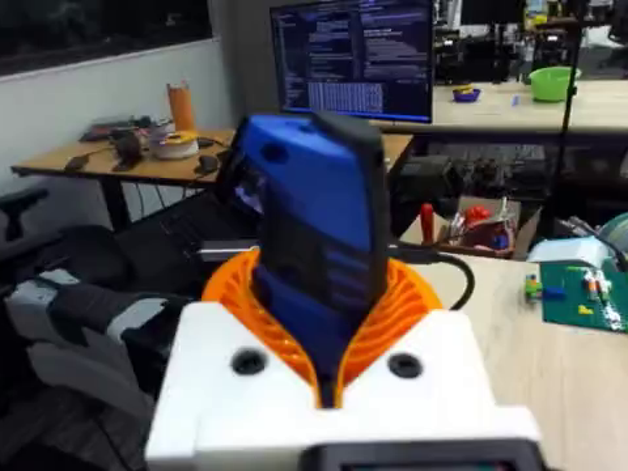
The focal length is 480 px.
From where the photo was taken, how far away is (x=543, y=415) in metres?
0.541

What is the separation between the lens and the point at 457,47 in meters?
2.704

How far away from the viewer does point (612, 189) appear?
197.9 centimetres

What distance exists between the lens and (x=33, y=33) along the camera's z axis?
223.7 centimetres

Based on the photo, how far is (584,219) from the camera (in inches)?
80.88

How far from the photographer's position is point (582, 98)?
2224mm

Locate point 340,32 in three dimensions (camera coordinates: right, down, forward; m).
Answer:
(0.084, -0.638, 1.489)

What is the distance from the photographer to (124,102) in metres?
2.715

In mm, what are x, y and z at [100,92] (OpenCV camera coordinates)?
(-1155, -776, 2567)

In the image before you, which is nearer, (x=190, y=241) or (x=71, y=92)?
(x=190, y=241)

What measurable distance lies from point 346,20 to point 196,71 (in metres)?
2.027

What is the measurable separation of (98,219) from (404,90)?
1.983 meters

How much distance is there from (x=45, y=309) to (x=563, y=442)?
54.5 cm

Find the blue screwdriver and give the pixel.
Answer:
(319,216)

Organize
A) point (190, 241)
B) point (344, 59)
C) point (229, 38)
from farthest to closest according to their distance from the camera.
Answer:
point (229, 38)
point (344, 59)
point (190, 241)

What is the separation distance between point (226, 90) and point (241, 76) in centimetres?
15.5

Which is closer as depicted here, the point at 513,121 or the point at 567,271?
the point at 567,271

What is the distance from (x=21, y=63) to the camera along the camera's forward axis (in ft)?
7.236
